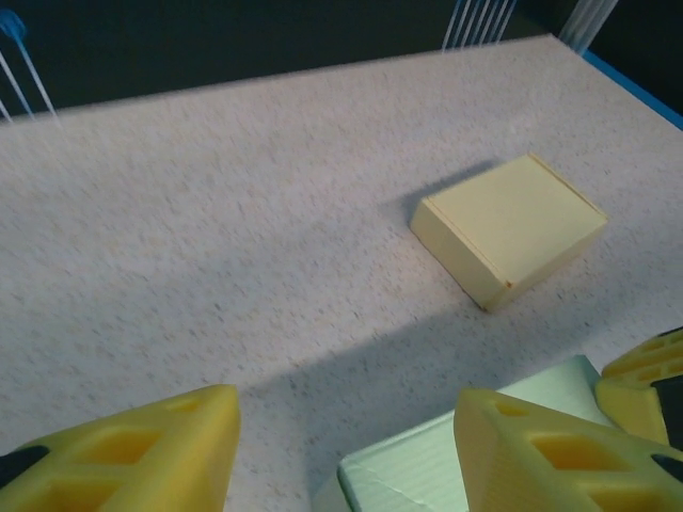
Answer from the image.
| the closed yellow box near x=510, y=225 distance from viewpoint | 36 centimeters. |
| pixel x=493, y=358 distance from viewpoint | 33 centimeters. |
| pixel x=162, y=328 distance from viewpoint | 30 centimeters. |
| pixel x=43, y=186 distance from viewpoint | 35 centimeters. |
| pixel x=179, y=350 distance from viewpoint | 29 centimeters. |
| pixel x=236, y=189 distance from viewpoint | 39 centimeters. |
| distance between pixel x=236, y=189 and the closed yellow box near x=510, y=225 | 25 centimeters. |
| depth at pixel x=504, y=321 | 35 centimeters. |
